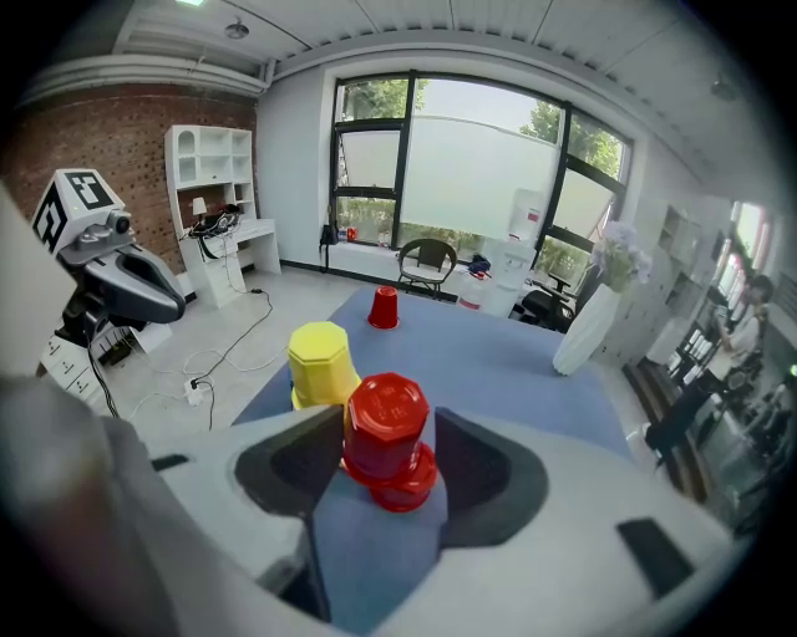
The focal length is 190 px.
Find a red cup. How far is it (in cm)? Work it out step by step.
Location: (382, 317)
Opposite edges: (382, 286), (382, 329)
Apparent size = 329 - 286 = 43 px
Physical size ≈ 9.2 cm
Distance = focal length · physical size / apparent size = 190 · 9.2 / 43 = 40.7 cm
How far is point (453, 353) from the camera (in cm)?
36.8
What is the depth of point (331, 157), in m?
1.881
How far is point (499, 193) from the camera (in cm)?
167.5
